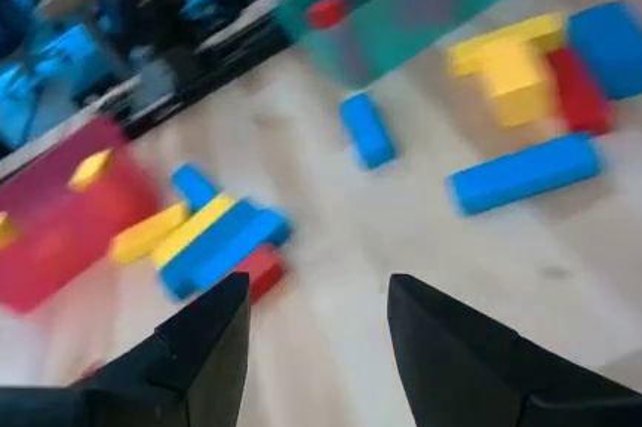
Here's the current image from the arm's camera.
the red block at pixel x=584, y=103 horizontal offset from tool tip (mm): right: 168
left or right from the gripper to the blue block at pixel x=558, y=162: right
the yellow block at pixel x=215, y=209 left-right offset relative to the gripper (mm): left: 60
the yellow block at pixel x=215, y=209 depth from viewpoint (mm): 380
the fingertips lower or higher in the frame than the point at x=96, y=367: higher
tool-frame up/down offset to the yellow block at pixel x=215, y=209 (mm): down: 75
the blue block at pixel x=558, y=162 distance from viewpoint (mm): 261
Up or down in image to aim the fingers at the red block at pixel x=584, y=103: up
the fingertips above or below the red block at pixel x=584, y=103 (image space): below
